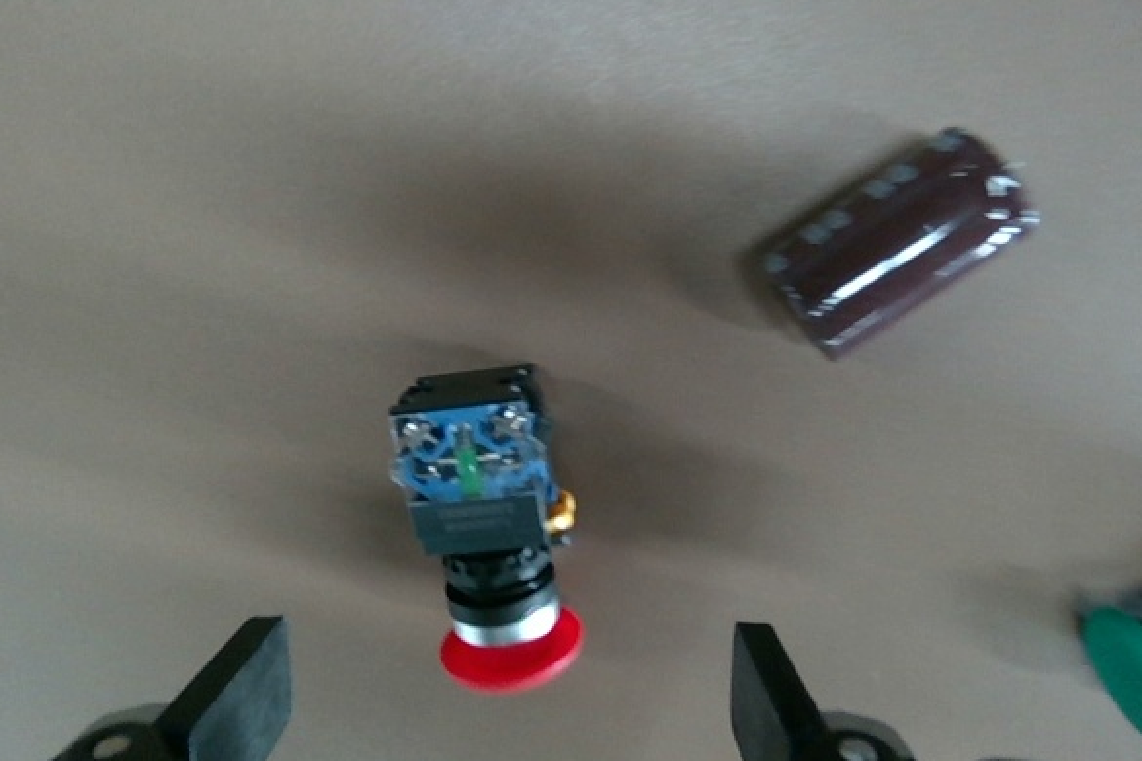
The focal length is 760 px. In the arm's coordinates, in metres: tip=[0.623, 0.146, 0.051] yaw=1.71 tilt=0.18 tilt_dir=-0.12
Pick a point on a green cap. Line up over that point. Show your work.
Green cap: pixel (1139, 670)
Going straight down, the gripper lands at: (528, 568)
Offset right in the picture ≈ 0.160 m
Offset up in the picture ≈ -0.032 m
Picture right, in the arm's axes = (cos(yaw), sin(yaw)) = (cos(1.71), sin(1.71)) = (-0.139, 0.990)
Picture up, in the arm's axes = (-sin(yaw), cos(yaw)) = (-0.990, -0.139)
Move = offset right · picture right + offset up · picture up = 0.160 · (-0.139, 0.990) + (-0.032) · (-0.990, -0.139) = (0.009, 0.163) m
Goal = tip + move = (0.623, 0.146) + (0.009, 0.163) = (0.632, 0.309) m
Length of the move = √(0.009² + 0.163²) = 0.163 m
Lined up to begin with (within 0.02 m)? 0.163 ≥ 0.02, so no
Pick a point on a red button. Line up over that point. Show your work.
Red button: pixel (483, 516)
Going straight down, the gripper lands at: (528, 568)
Offset right in the picture ≈ -0.010 m
Offset up in the picture ≈ 0.017 m
Picture right, in the arm's axes = (cos(yaw), sin(yaw)) = (cos(1.71), sin(1.71)) = (-0.139, 0.990)
Picture up, in the arm's axes = (-sin(yaw), cos(yaw)) = (-0.990, -0.139)
Move = offset right · picture right + offset up · picture up = -0.010 · (-0.139, 0.990) + 0.017 · (-0.990, -0.139) = (-0.015, -0.012) m
Goal = tip + move = (0.623, 0.146) + (-0.015, -0.012) = (0.608, 0.134) m
Length of the move = √((-0.015)² + (-0.012)²) = 0.019 m
Lined up to begin with (within 0.02 m)? 0.019 < 0.02, so yes
